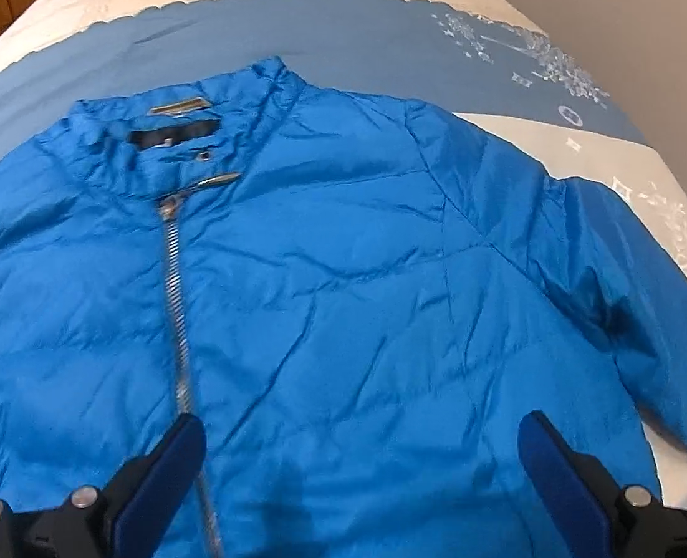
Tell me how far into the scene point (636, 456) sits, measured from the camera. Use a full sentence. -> The distance from the camera to point (636, 456) is 15 cm.
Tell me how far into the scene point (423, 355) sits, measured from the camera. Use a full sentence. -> The distance from the camera to point (423, 355) is 17 cm.
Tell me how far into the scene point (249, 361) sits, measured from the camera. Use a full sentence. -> The distance from the camera to point (249, 361) is 17 cm.
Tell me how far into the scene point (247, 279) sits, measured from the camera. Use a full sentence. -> The distance from the camera to point (247, 279) is 18 cm.
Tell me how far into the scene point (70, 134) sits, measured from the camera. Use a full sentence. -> The distance from the camera to point (70, 134) is 20 cm.
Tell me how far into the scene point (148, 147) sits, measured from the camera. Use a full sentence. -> The distance from the camera to point (148, 147) is 21 cm.
